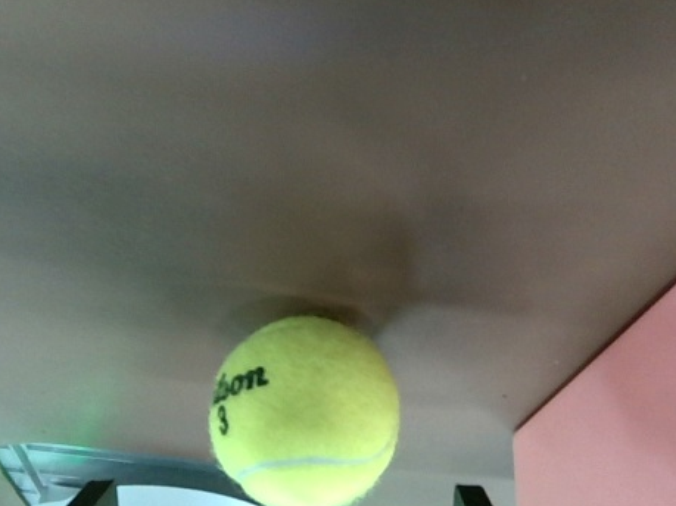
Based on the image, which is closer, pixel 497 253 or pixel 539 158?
pixel 539 158

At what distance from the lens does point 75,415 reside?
27.6cm

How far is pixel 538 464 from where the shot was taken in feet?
0.796

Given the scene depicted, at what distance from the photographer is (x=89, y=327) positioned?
0.218 meters

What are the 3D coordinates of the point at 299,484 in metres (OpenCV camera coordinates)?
(-0.012, 0.072, 0.173)

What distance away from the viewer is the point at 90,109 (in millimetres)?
146

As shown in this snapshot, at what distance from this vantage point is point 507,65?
13.5 centimetres

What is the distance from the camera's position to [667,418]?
174 mm

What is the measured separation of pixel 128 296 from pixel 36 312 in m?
0.040

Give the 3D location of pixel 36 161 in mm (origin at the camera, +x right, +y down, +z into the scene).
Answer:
(-84, -26, 158)

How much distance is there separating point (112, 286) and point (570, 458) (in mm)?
186

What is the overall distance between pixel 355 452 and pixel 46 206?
0.121 meters

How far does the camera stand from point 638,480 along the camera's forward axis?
0.179 meters

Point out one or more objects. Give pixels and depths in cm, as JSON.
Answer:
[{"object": "ball", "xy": [304, 412], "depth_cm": 17.2}]

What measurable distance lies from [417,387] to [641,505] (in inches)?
3.78

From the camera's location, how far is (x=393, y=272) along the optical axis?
7.49 inches

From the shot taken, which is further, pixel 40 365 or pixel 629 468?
pixel 40 365

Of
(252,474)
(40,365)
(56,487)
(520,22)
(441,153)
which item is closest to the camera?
(520,22)
